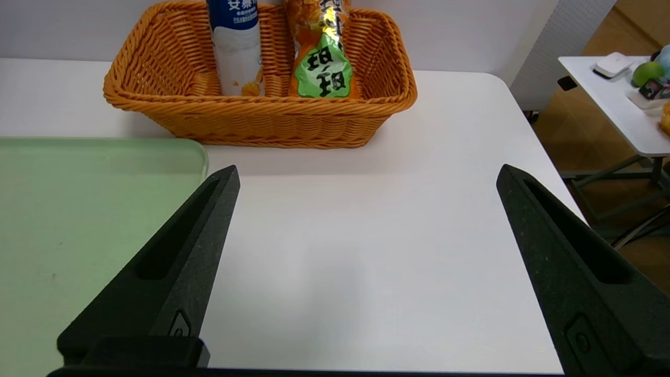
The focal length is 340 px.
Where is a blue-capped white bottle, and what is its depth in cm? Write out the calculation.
Pixel: (234, 40)
Edge pixels: (213, 49), (260, 45)
Apparent span = √((260 − 213)² + (49 − 45)²) = 47 px
True span ≈ 4.6 cm
Depth = focal length × true span ÷ apparent span = 340 × 4.6 ÷ 47 = 33.3 cm
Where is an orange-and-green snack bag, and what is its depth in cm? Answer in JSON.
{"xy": [320, 52], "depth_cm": 35.5}
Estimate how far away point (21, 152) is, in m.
0.358
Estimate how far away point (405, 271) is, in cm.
30.8
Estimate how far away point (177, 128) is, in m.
0.350
